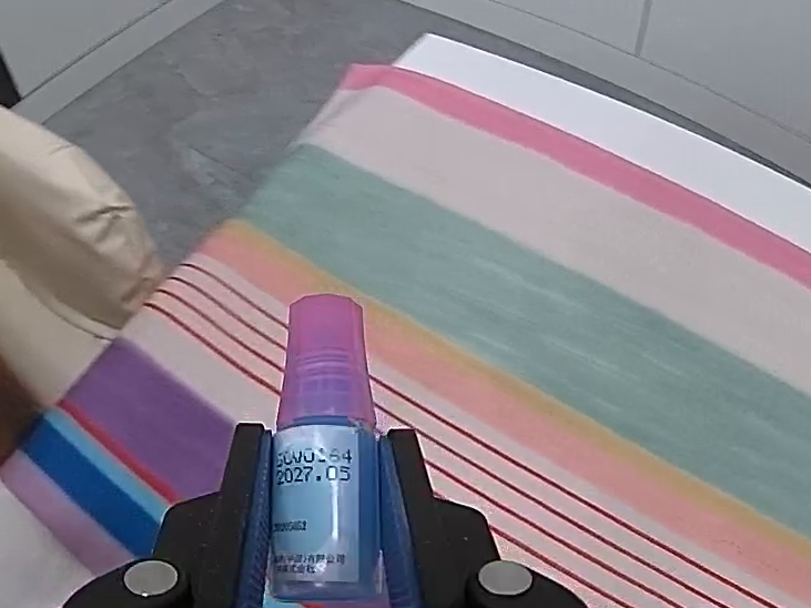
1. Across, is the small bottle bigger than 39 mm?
no
